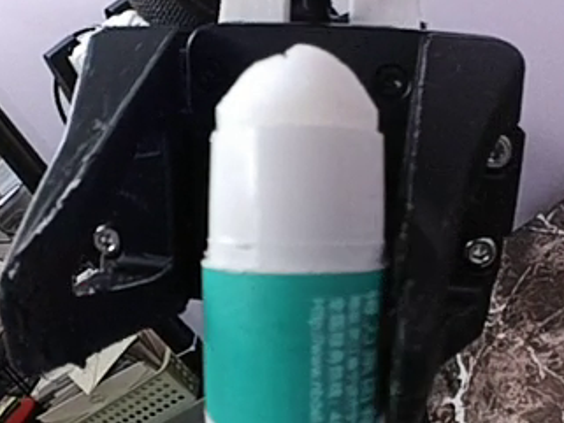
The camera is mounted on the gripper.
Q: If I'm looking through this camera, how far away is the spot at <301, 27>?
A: 5 in.
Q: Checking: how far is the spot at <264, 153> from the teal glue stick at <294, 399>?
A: 1 in.
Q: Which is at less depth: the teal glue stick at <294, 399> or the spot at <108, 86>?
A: The teal glue stick at <294, 399>.
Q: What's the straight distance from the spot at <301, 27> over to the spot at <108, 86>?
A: 2 in.
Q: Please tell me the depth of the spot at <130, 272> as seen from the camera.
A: 5 in.
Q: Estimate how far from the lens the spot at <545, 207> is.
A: 27 in.
